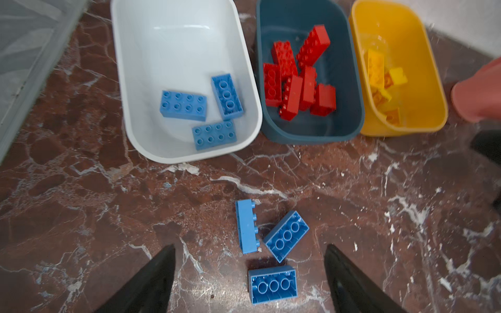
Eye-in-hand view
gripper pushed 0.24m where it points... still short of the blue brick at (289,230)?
No.
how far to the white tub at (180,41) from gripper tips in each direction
Left: 0.113m, then up: 0.116m, then forward: 0.287m.
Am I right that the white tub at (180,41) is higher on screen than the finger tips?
Yes.
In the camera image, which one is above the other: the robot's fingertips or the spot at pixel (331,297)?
The robot's fingertips.
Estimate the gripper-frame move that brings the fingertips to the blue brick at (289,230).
Right: 0.061m, then down: 0.117m, then forward: 0.120m.
